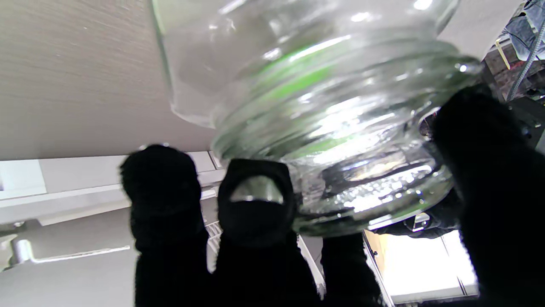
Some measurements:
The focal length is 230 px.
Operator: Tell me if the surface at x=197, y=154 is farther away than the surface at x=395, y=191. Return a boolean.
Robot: True
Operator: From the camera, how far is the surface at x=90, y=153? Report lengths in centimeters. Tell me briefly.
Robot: 39.2 cm, roughly.
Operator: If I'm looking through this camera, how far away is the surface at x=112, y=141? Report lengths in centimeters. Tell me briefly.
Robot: 37.5 cm.
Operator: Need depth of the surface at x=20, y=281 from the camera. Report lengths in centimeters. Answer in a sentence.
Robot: I'd say 28.3 cm.
